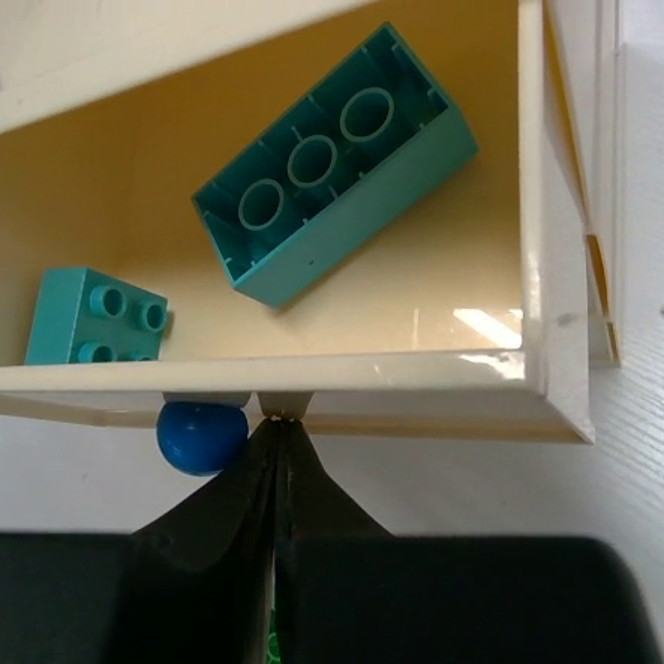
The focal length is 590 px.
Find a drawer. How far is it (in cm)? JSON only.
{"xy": [48, 203], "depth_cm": 19.8}
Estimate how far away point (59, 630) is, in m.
0.03
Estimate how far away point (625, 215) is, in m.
0.28
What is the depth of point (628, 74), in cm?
28.8
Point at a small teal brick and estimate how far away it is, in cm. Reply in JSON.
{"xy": [92, 318], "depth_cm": 17.7}
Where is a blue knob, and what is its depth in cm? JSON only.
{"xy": [203, 435], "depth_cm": 13.6}
